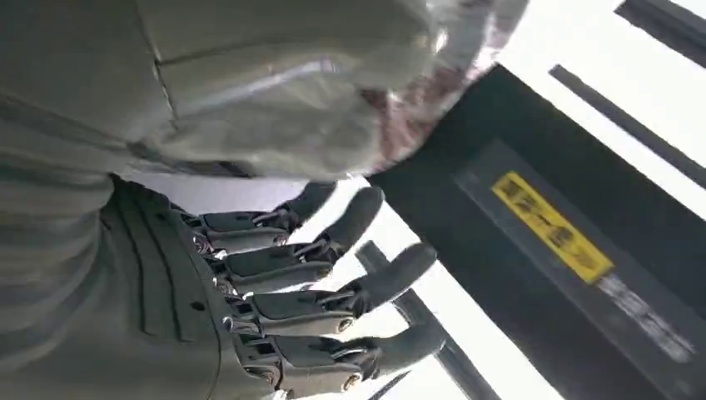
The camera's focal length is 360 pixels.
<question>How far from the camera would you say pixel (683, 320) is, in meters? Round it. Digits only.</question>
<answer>0.23</answer>
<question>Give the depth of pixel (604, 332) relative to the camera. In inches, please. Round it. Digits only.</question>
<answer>9</answer>
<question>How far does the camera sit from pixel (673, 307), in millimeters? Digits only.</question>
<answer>229</answer>
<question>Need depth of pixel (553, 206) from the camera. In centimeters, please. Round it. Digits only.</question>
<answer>26</answer>
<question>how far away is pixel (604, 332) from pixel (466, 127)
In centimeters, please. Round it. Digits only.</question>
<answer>17</answer>
